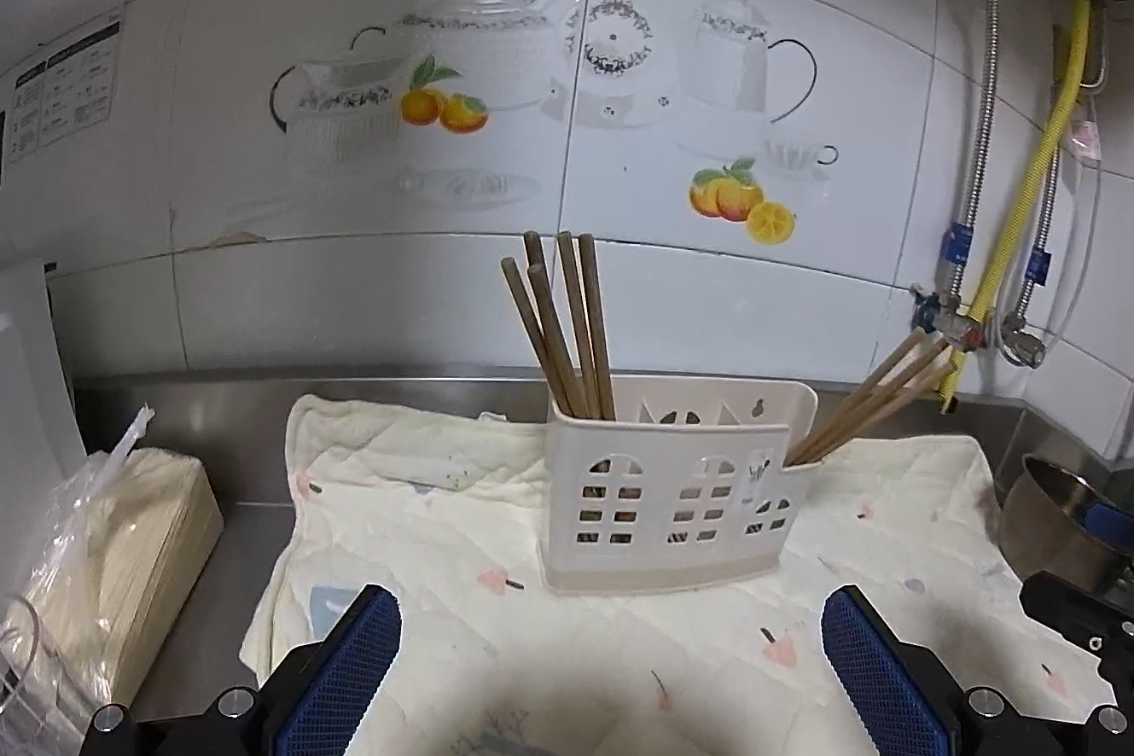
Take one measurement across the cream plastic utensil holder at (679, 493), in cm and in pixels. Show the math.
True size ≈ 15.3 cm
Edge pixels: (676, 588), (681, 377)
Size in pixels = √((681 − 676)² + (588 − 377)²) = 211 px
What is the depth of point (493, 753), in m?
0.247
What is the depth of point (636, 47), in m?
0.309
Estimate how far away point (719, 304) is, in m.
0.431
